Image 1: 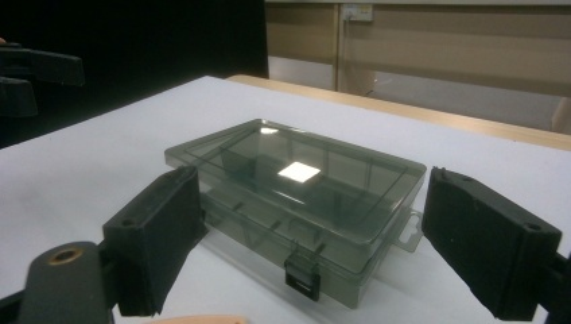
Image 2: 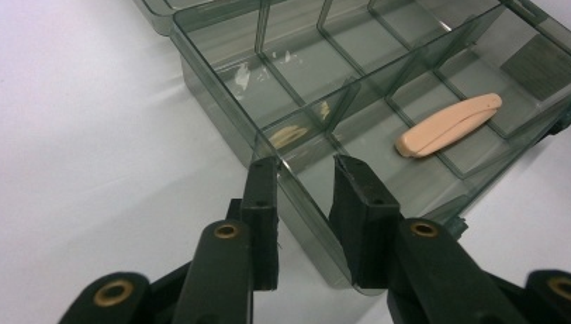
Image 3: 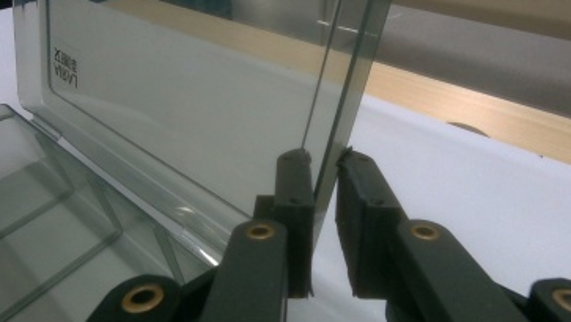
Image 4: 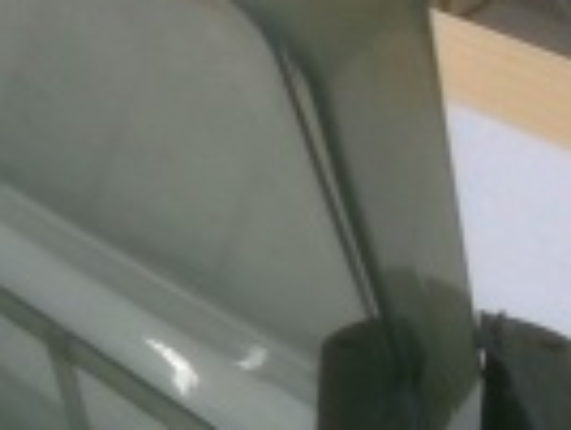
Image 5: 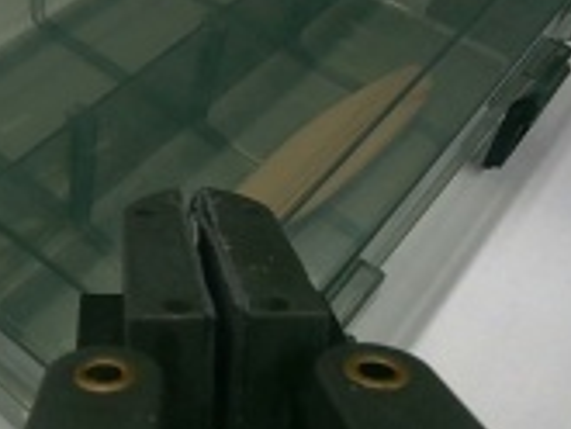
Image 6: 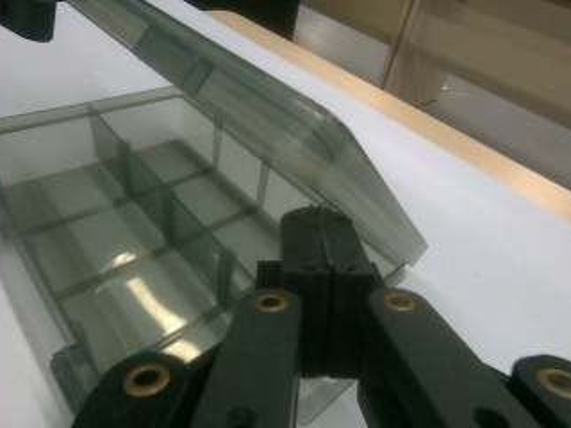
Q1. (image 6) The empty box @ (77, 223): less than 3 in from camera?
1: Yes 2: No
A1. 2: No

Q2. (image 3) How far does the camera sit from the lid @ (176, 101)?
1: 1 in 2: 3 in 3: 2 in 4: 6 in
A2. 4: 6 in

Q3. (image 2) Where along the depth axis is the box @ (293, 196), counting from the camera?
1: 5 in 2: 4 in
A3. 2: 4 in

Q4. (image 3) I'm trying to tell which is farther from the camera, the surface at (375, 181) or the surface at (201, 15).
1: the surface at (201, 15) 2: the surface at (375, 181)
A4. 1: the surface at (201, 15)

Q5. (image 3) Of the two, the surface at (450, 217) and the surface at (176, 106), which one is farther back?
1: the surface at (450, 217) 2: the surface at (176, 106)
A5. 1: the surface at (450, 217)

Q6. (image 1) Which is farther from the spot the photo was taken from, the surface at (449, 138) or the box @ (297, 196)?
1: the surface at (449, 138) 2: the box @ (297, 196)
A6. 1: the surface at (449, 138)

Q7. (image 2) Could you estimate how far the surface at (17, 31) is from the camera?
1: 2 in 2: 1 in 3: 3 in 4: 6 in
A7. 4: 6 in

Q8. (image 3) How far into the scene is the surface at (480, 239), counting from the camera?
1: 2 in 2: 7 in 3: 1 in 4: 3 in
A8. 2: 7 in

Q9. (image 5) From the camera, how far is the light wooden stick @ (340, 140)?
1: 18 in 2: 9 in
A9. 2: 9 in

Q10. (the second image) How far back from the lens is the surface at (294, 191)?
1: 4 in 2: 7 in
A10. 1: 4 in

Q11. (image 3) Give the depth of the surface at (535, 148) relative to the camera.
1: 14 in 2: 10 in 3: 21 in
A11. 2: 10 in

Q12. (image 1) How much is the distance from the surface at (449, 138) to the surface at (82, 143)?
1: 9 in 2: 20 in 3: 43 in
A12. 2: 20 in

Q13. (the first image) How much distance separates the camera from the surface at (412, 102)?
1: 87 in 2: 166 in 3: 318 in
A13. 1: 87 in

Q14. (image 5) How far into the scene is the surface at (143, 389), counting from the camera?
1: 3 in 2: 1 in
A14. 1: 3 in

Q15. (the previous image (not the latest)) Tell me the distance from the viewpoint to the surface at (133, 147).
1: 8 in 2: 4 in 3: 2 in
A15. 1: 8 in

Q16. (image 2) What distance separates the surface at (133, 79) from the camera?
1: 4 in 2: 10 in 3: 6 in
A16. 3: 6 in

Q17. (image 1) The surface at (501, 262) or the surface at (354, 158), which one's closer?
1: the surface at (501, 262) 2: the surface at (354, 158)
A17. 1: the surface at (501, 262)

